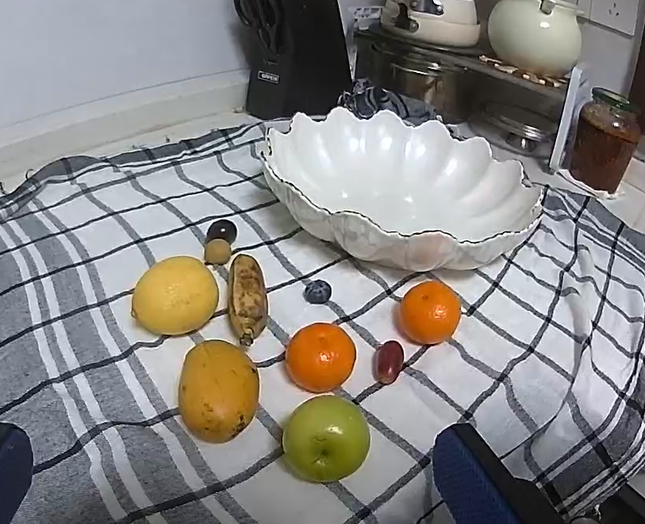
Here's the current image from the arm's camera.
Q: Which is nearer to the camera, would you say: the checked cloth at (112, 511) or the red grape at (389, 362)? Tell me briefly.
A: That's the checked cloth.
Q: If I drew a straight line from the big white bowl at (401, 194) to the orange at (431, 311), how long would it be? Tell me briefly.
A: Looks like 22.9 cm.
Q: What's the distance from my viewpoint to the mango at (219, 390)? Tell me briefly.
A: Estimated at 26.5 cm.
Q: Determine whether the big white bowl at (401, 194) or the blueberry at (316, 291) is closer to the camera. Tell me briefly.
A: The blueberry is nearer the lens.
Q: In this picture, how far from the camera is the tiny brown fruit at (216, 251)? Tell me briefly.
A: Looks like 40.6 cm.
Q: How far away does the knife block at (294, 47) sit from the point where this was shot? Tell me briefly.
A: Its depth is about 64.0 cm.
